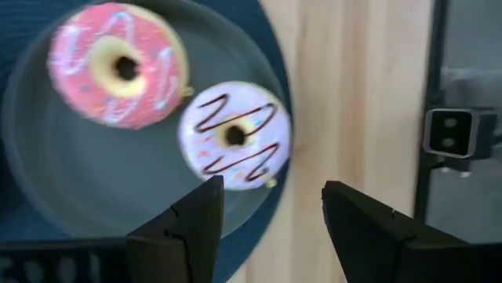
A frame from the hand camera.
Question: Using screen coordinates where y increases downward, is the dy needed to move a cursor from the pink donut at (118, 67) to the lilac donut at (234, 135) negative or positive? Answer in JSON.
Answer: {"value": "positive"}

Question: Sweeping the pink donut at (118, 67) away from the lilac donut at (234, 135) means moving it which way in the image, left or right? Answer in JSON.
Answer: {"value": "left"}

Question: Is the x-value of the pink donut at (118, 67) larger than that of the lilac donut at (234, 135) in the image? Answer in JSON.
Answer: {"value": "no"}

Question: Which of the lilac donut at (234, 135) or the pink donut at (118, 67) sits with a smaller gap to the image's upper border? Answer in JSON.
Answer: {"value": "the pink donut"}

